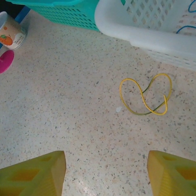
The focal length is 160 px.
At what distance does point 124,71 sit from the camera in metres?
0.251

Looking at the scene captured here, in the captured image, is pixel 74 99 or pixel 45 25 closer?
pixel 74 99

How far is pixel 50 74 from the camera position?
338mm

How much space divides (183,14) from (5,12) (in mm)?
419

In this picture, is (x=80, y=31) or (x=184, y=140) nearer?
(x=184, y=140)

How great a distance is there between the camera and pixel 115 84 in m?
0.250

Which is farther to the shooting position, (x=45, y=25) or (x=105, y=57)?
(x=45, y=25)

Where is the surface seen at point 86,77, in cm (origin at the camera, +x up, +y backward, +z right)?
(3.6, -28.5, -2.0)

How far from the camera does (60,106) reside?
0.955ft

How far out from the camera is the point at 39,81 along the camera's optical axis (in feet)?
1.136

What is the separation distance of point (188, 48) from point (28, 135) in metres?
0.295

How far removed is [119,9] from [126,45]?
0.317 ft

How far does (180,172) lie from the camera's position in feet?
0.227

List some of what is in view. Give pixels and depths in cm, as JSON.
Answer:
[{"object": "white basket", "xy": [156, 37], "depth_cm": 12.2}, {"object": "speckled tabletop", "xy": [54, 114], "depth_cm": 28.9}]

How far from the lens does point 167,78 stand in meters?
0.213

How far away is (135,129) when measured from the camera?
0.686 feet

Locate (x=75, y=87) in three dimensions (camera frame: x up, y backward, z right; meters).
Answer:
(0.019, -0.290, -0.040)

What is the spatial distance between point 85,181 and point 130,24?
211 mm
